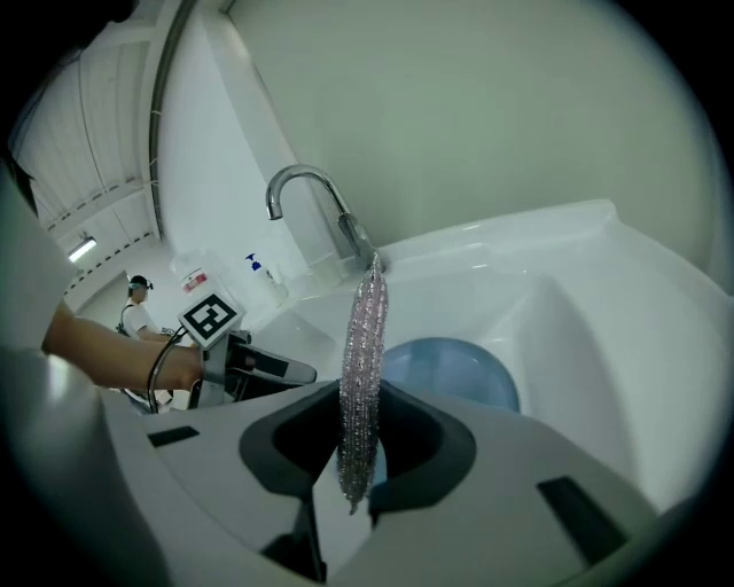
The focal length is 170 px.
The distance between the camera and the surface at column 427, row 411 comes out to 62 mm.
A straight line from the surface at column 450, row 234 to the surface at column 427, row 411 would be 329 mm long.
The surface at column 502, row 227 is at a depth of 247 mm.
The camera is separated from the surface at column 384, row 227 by 510 mm.
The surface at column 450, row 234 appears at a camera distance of 307 mm.
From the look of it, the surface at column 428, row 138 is 322 mm from the camera.
